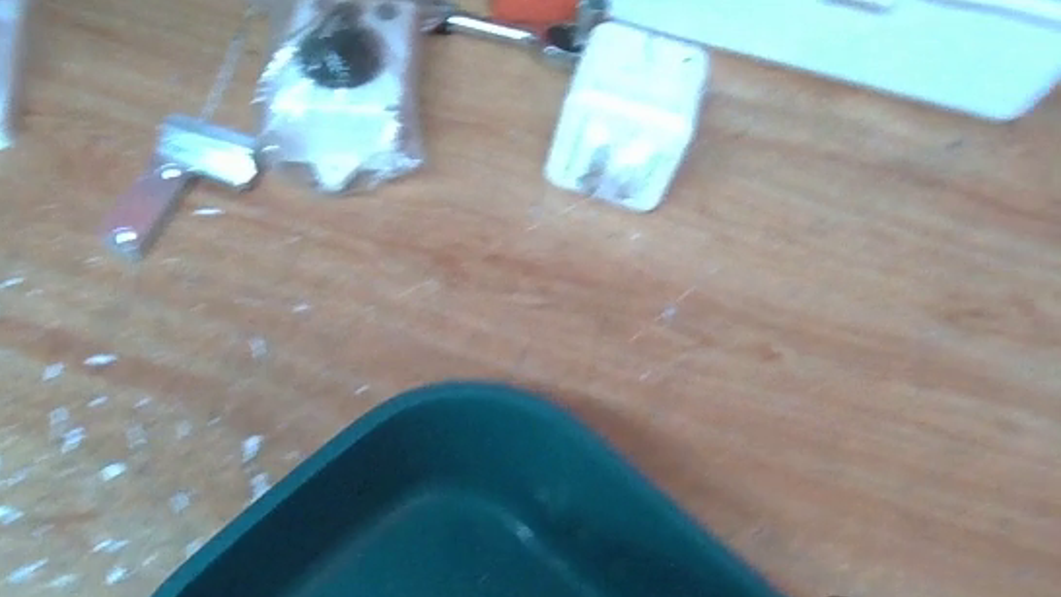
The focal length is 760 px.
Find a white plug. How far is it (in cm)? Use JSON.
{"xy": [630, 109], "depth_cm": 32.0}
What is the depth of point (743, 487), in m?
0.302
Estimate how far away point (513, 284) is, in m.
0.339
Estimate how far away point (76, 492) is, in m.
0.276
